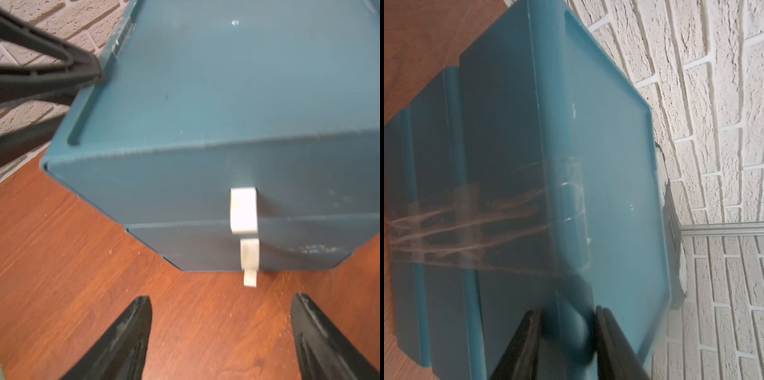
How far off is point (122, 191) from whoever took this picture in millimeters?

about 124 mm

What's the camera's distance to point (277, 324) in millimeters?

about 227 mm

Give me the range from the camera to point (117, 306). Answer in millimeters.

about 297 mm

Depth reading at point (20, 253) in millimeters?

about 394 mm

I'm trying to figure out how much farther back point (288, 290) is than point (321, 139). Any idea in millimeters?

about 163 mm

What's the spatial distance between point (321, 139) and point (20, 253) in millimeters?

about 464 mm

